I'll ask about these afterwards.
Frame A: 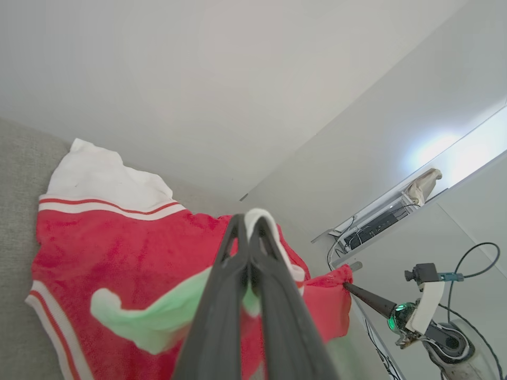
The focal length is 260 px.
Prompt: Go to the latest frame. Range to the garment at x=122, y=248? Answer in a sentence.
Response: I'd estimate 24.1cm.

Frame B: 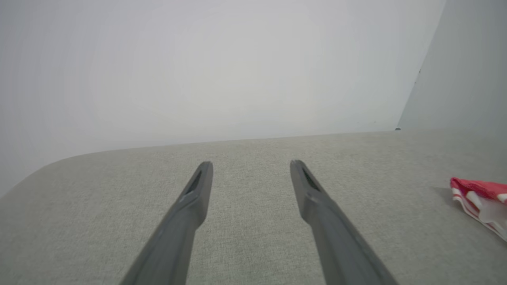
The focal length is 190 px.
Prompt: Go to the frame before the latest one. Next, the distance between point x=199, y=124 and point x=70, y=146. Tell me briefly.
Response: About 31.1cm, straight-line.

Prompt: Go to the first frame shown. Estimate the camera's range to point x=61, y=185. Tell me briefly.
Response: Around 24.1cm.

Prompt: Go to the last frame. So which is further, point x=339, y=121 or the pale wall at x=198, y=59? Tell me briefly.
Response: Point x=339, y=121, I'd say.

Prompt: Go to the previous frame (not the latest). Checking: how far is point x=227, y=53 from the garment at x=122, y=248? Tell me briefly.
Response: About 39.9cm.

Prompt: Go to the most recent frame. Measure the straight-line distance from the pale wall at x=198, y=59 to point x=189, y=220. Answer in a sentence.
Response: I'd say 50.1cm.

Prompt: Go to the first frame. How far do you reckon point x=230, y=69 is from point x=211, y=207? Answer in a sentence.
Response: The distance is about 28.0cm.

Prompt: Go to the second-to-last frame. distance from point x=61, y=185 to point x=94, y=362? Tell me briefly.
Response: Close to 16.1cm.

